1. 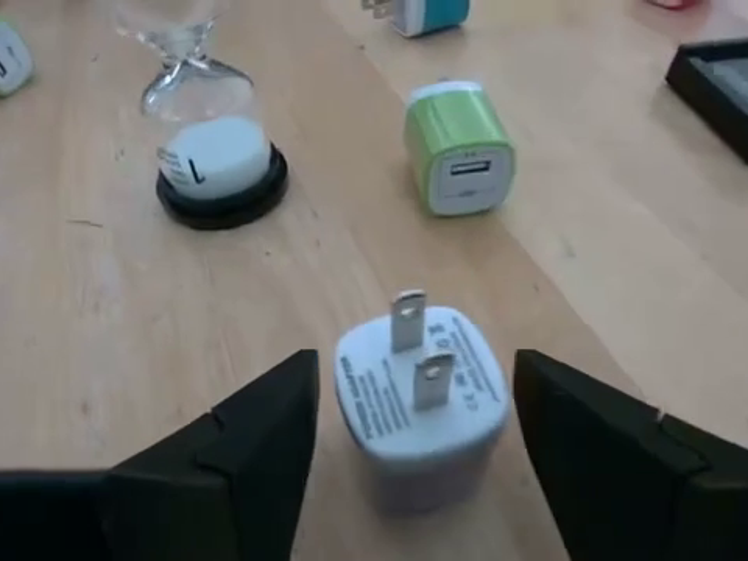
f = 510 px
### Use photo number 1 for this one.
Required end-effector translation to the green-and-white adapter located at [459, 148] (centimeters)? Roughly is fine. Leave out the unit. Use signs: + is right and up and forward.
[2, 4, 6]

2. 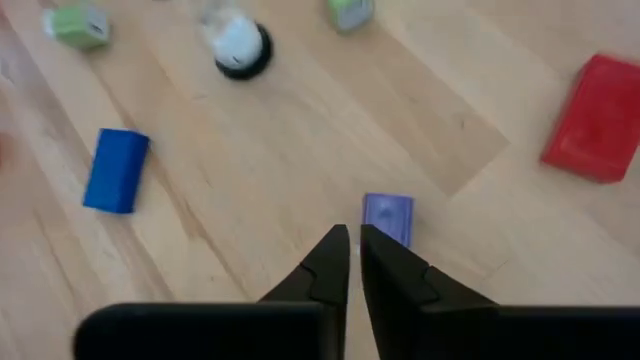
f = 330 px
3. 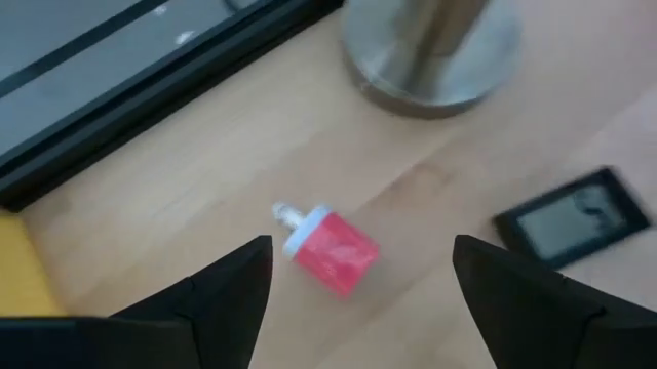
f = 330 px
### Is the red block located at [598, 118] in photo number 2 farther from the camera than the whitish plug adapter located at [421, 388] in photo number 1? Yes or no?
yes

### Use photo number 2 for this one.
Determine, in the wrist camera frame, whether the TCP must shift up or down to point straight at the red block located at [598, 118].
up

